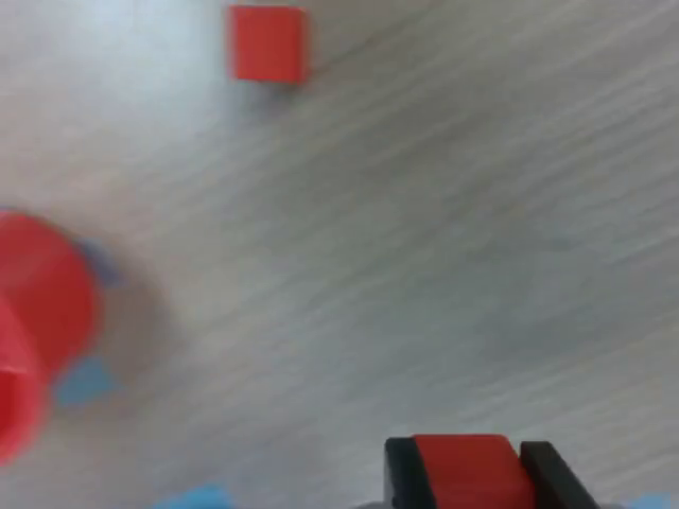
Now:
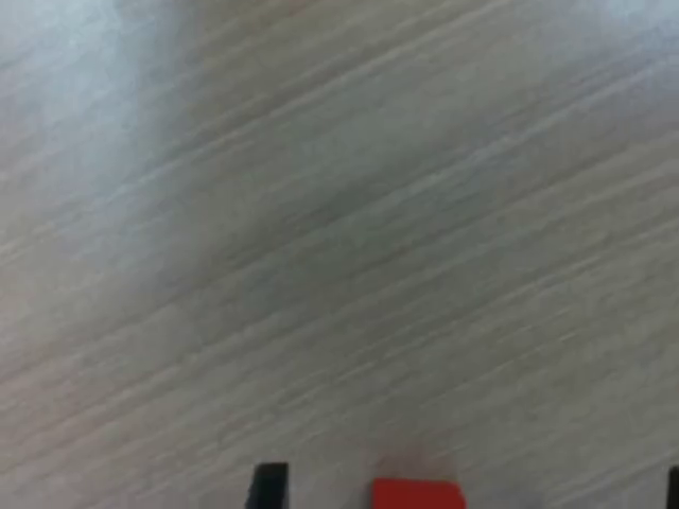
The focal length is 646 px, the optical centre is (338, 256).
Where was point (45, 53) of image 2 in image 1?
out of view
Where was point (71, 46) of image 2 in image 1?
out of view
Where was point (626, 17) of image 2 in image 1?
out of view
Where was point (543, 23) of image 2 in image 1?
out of view
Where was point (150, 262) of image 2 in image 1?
out of view
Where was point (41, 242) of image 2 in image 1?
out of view
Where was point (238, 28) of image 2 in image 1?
out of view
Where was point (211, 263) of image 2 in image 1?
out of view
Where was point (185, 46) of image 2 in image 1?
out of view
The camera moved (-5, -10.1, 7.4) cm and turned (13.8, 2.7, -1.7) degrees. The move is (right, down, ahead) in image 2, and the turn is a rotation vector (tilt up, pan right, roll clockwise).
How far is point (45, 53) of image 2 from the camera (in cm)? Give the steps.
Same point in image 1: out of view, so can't triangulate
Estimated depth: about 18.9 cm
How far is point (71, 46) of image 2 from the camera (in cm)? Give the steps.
Same point in image 1: out of view, so can't triangulate
Estimated depth: about 18.9 cm
